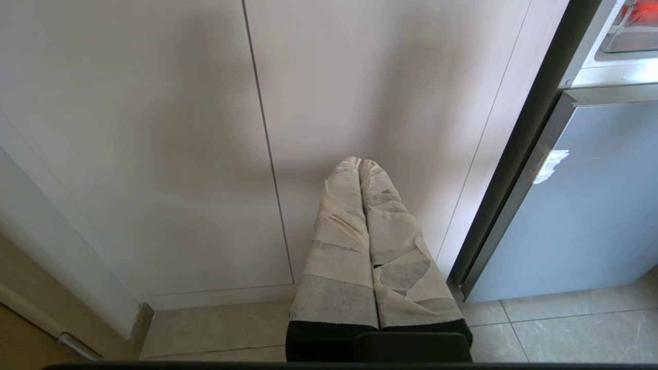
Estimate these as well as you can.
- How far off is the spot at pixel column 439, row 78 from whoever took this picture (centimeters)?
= 62.9
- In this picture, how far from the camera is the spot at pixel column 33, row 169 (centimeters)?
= 66.6
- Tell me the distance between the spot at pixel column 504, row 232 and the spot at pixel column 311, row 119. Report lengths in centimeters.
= 58.8
